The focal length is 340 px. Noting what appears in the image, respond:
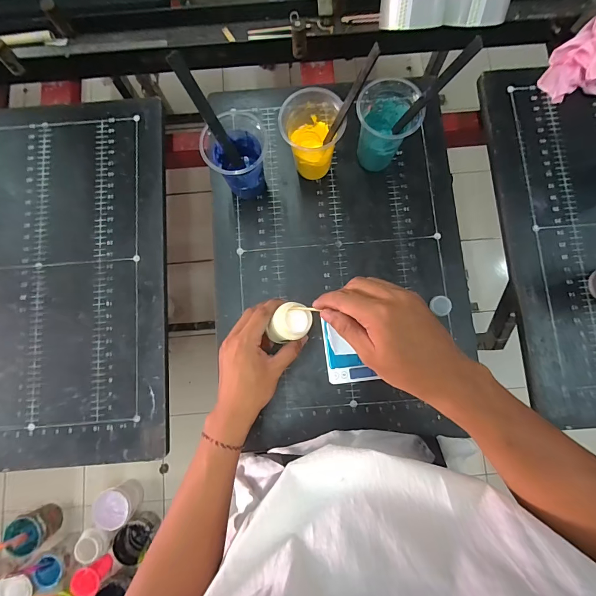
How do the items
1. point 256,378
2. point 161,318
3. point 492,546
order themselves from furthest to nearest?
point 161,318 > point 256,378 > point 492,546

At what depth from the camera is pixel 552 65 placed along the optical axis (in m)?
0.58

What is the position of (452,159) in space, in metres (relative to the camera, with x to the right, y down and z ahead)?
(0.573, -0.512, 1.253)

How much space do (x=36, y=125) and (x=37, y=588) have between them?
1374mm

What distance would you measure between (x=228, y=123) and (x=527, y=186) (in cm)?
50.6

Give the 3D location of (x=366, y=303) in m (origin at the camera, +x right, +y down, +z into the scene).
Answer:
(0.058, 0.005, 0.284)

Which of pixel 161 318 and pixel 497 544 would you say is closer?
pixel 497 544

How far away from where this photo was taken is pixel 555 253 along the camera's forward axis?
21.12 inches

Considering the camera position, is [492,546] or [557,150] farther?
[557,150]

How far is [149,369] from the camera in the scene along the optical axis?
0.52m

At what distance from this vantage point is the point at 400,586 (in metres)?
0.24

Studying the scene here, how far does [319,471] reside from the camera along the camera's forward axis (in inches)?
13.18

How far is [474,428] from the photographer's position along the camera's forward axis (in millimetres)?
278

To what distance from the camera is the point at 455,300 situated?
52.5cm

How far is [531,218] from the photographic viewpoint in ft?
1.78

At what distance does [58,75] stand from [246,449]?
72.1cm

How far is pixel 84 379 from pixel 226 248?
297 millimetres

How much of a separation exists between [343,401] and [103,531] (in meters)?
1.11

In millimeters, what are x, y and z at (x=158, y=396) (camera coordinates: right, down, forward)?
(-211, 150, 512)

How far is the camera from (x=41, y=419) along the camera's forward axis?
51.2 cm

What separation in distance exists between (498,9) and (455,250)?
0.38 m

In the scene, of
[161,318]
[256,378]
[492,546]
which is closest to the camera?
[492,546]

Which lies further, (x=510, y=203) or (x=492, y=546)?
(x=510, y=203)
